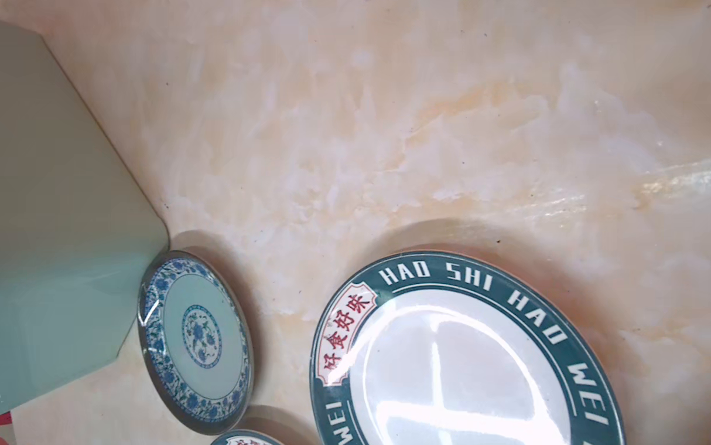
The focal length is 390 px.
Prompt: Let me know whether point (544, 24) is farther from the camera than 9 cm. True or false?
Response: True.

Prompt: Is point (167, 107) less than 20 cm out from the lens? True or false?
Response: False.

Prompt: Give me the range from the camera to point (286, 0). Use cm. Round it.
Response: 27 cm.

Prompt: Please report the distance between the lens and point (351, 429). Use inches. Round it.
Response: 10 in.

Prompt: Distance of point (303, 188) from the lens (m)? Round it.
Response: 0.28 m.

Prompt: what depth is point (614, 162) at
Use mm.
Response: 180 mm.

